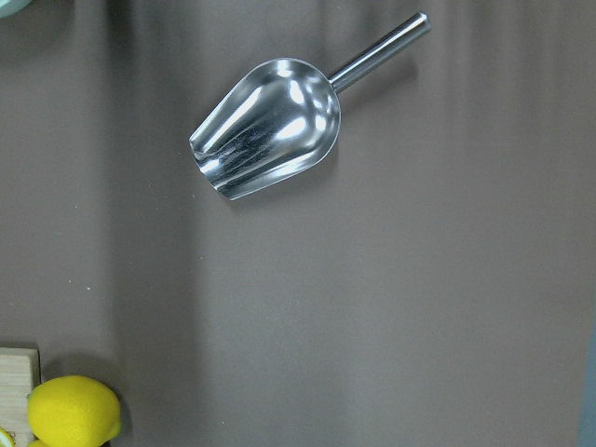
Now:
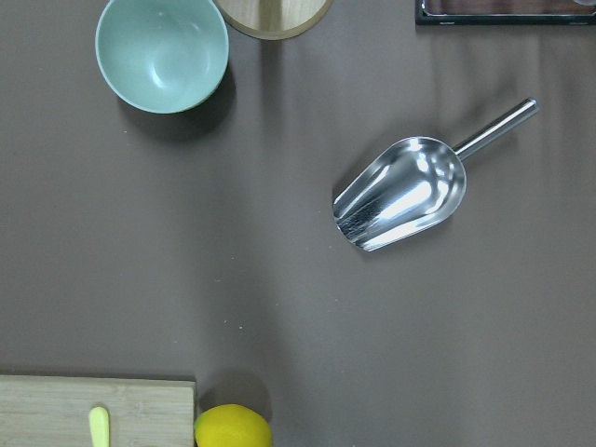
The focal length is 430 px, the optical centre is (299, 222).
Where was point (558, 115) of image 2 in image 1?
[466, 39]
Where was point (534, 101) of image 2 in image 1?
[424, 17]
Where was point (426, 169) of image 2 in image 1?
[300, 100]
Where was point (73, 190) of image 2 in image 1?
out of view
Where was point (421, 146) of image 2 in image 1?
[291, 72]
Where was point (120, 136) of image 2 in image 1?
out of view
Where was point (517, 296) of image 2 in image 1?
[412, 255]
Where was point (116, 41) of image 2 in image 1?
out of view
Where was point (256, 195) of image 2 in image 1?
[101, 128]
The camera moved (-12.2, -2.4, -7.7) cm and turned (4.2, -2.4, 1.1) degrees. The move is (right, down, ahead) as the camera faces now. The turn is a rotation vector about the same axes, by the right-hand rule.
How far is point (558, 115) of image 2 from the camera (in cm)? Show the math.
In image 1: (466, 39)
Lens distortion: small
Without the rotation = (466, 39) rotated by (-4.2, 2.4, -1.1) degrees = (479, 69)
Shift in x = 479 − 558 = -79 px
Pixels from centre = 479 − 299 = 180 px
Depth = (focal length × move right − pixels from centre × move ahead) ÷ shift = (430 × (-12.2) − 180 × (-7.7)) ÷ (-79) = (-5246 − (-1386)) ÷ (-79) = -3860 ÷ (-79) = 48.9 cm
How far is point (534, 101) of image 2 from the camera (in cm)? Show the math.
In image 1: (424, 17)
Lens distortion: small
Without the rotation = (424, 17) rotated by (-4.2, 2.4, -1.1) degrees = (436, 50)
Shift in x = 436 − 534 = -98 px
Pixels from centre = 436 − 299 = 137 px
Depth = (focal length × move right − pixels from centre × move ahead) ÷ shift = (430 × (-12.2) − 137 × (-7.7)) ÷ (-98) = (-5246 − (-1054.9)) ÷ (-98) = -4191.1 ÷ (-98) = 42.8 cm
